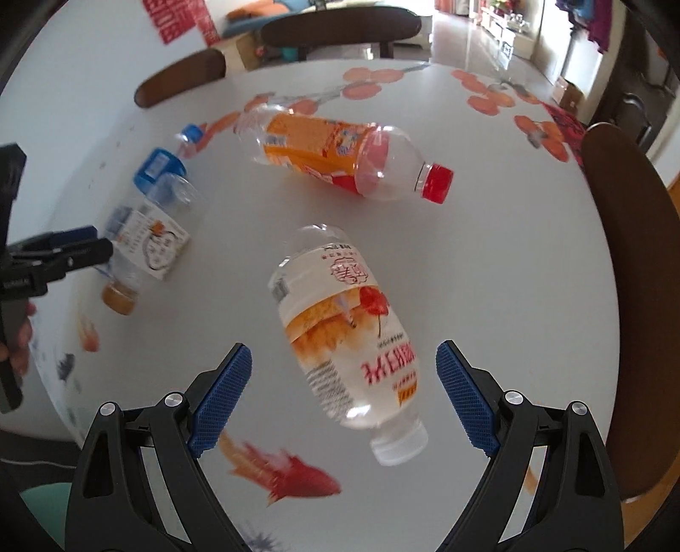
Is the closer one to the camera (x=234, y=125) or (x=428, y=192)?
(x=428, y=192)

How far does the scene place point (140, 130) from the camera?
0.44 meters

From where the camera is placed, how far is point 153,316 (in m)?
0.21

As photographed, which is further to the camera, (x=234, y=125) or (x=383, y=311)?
(x=234, y=125)

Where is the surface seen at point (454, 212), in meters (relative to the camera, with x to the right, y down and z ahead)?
(0.097, -0.056, 0.207)

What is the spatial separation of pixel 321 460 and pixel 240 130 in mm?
296

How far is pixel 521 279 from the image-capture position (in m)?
0.18

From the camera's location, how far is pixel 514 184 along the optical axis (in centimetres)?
21.0

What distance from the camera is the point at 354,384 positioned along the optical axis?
11.0 centimetres

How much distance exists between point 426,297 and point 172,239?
0.23 metres

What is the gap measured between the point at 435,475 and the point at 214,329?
20.3cm

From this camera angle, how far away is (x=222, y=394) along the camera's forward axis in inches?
3.18

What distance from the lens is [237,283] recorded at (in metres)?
0.21

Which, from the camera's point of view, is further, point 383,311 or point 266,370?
point 266,370

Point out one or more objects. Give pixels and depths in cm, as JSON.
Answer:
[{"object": "red cap", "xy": [438, 184], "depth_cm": 17.0}, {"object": "orange label", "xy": [315, 147], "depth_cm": 18.5}]

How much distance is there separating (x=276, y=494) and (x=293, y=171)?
286mm

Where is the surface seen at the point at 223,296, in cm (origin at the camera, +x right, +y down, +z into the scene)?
(-9.9, 1.6, 20.3)

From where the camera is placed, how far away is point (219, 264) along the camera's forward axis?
0.22 m
